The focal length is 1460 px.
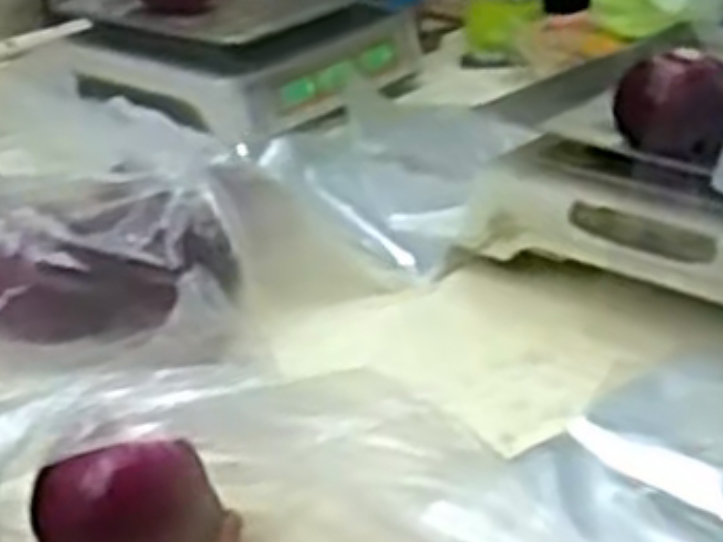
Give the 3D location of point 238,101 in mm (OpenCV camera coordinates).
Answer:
(-106, -146, 1248)

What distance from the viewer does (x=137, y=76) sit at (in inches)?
49.96

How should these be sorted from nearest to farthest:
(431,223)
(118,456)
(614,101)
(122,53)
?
(118,456)
(614,101)
(431,223)
(122,53)

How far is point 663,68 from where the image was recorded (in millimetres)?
973

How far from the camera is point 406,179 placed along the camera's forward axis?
122.2 centimetres

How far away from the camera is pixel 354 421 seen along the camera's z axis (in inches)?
29.34

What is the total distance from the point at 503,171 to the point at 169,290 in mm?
289

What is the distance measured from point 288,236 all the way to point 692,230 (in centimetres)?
27.0

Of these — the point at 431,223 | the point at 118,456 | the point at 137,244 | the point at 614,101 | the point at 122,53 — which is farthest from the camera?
the point at 122,53

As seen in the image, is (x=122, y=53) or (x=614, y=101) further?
(x=122, y=53)

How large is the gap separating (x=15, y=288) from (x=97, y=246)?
60 mm

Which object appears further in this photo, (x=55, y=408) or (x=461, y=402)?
(x=461, y=402)

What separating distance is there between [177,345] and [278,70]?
558 mm

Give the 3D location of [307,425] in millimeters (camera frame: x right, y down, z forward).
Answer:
(-27, 77, 736)

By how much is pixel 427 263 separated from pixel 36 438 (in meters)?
0.426

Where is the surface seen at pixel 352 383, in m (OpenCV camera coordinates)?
(-0.005, 0.057, 0.742)

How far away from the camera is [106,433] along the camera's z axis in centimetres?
72.6

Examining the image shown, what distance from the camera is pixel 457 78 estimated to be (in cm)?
149.4

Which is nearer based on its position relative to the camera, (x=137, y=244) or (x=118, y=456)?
(x=118, y=456)

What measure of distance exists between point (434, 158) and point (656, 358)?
31.4 centimetres

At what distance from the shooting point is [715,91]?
92.2cm

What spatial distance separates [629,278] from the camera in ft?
3.337

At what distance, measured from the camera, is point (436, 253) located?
1082 millimetres
